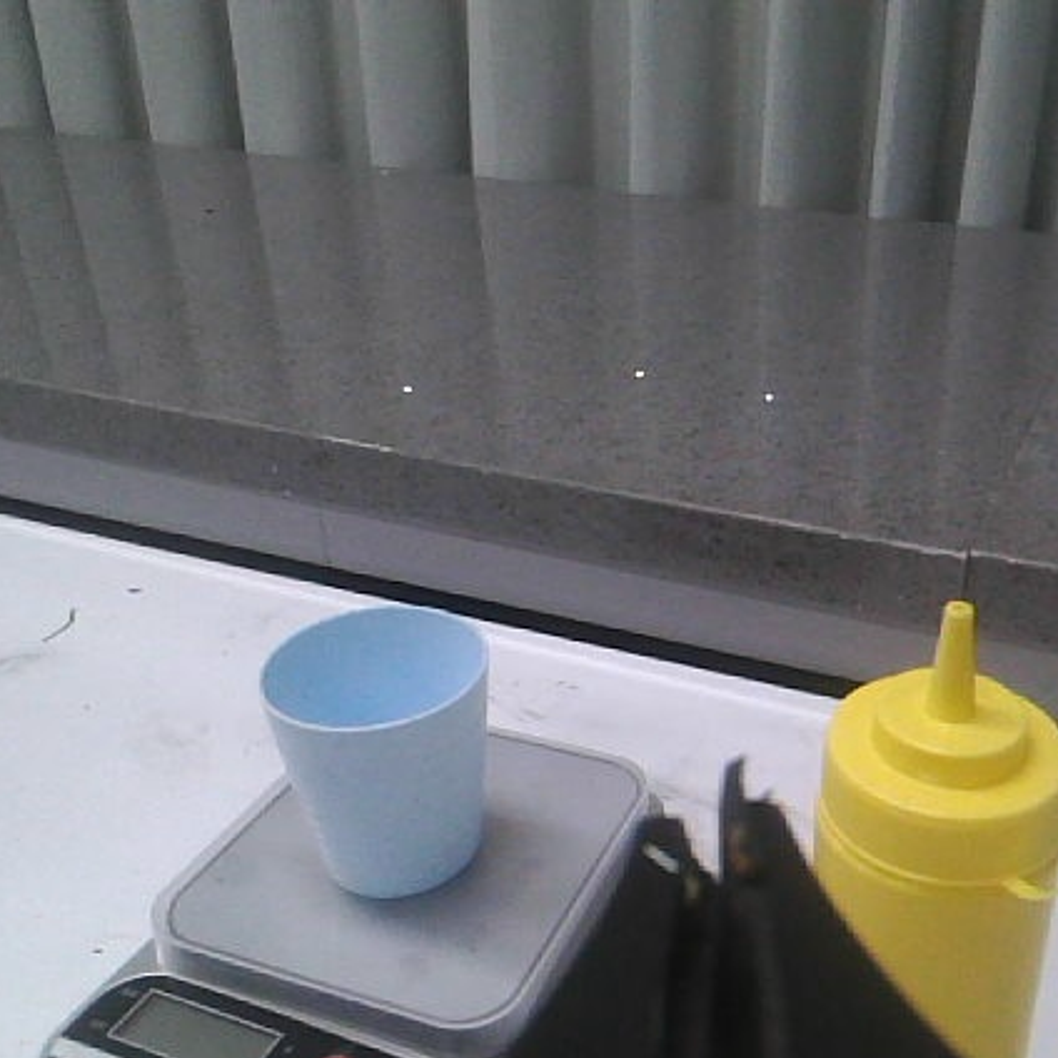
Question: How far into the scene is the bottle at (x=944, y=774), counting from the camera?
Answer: 29.1 cm or so.

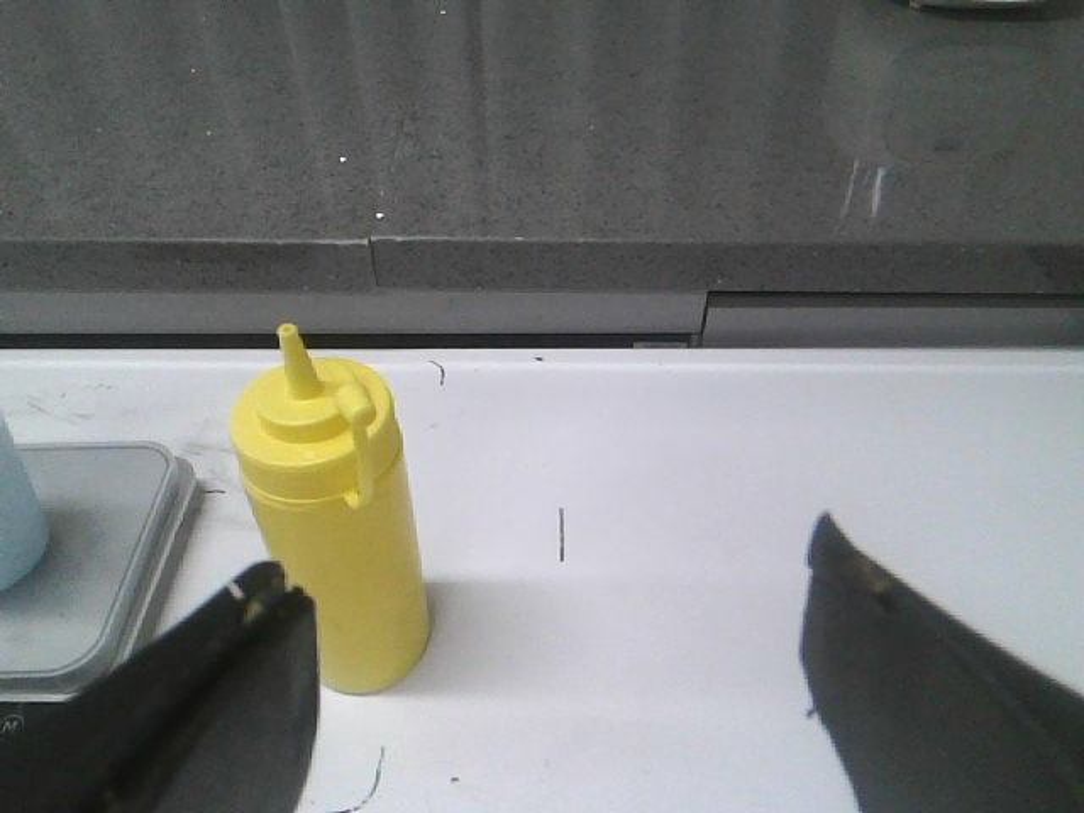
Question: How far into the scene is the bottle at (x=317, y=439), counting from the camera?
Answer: 29.6 cm or so.

